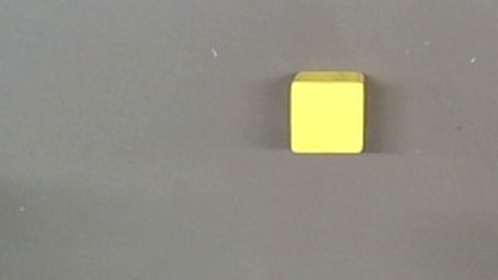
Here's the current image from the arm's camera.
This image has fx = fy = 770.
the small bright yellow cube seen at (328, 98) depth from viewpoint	52.8 cm
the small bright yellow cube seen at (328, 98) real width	4.9 cm
